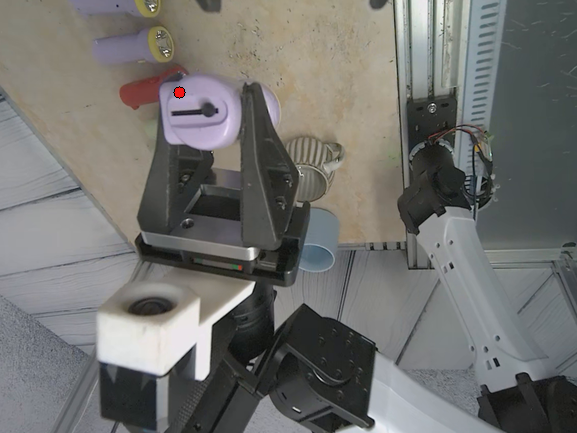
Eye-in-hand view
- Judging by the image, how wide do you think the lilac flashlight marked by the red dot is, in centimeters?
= 4
